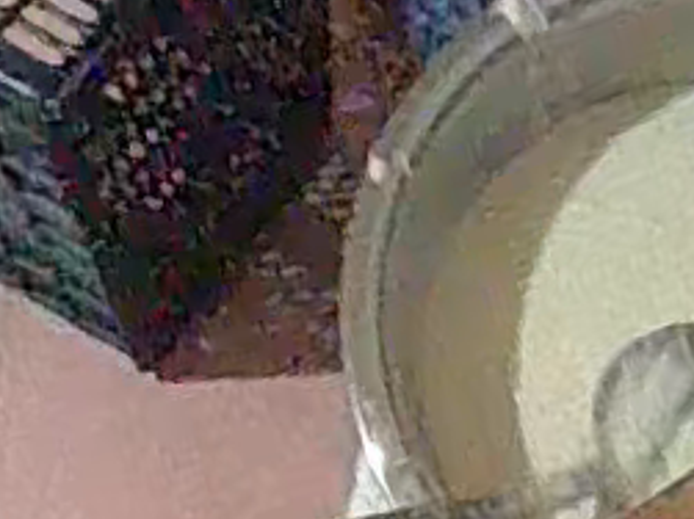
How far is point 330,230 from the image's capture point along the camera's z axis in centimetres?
123.5

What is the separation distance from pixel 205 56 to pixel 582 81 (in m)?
0.373

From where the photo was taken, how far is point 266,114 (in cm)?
116.0

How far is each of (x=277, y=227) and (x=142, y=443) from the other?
0.224 metres

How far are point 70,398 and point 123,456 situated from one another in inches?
2.56

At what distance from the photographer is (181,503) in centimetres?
128.6

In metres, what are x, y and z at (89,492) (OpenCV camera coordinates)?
(-0.212, 0.193, 1.283)

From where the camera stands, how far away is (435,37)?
44.16 inches

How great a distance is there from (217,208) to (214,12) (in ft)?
0.575

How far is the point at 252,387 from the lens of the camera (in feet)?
4.299

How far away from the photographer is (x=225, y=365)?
1304 mm

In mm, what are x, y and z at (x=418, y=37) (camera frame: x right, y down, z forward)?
(53, -161, 1137)

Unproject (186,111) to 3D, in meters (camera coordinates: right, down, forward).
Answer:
(-0.115, -0.106, 1.130)

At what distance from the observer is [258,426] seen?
51.22 inches

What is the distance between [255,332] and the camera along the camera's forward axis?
128.3 cm

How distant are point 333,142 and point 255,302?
0.159 m

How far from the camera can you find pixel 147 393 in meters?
1.302
